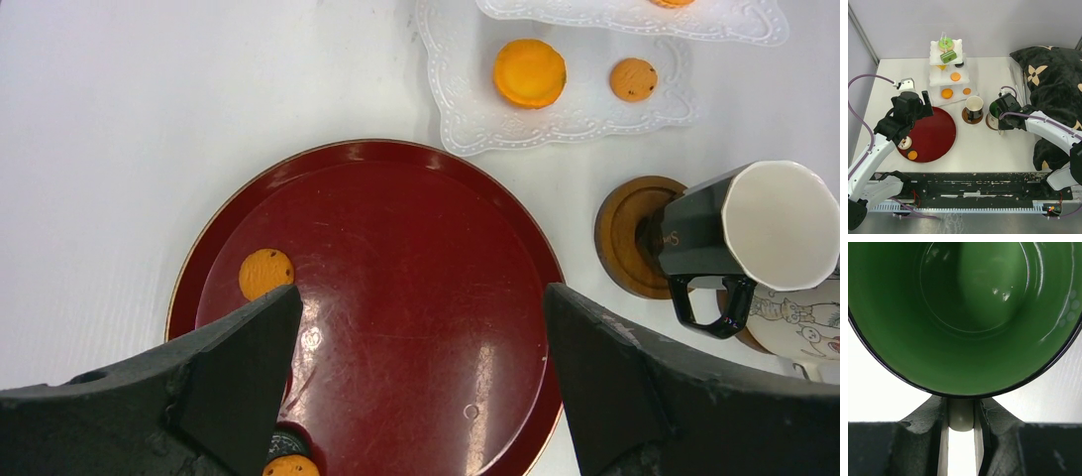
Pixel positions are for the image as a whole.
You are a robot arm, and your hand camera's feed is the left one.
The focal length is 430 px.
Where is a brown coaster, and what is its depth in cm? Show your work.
Position in the image: (624, 234)
Edge pixels: (627, 292), (645, 175)
Size in pixels = √((645 - 627)² + (292 - 175)²) = 118 px
Actual size ≈ 10.4 cm
Depth = focal length × actual size / size in pixels = 430 × 10.4 / 118 = 37.9 cm
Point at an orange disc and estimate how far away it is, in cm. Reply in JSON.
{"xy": [267, 273], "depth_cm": 32.8}
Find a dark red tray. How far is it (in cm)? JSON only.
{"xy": [396, 218], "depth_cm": 35.4}
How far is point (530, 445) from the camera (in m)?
0.33
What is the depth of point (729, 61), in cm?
41.5
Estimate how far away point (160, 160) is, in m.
0.34
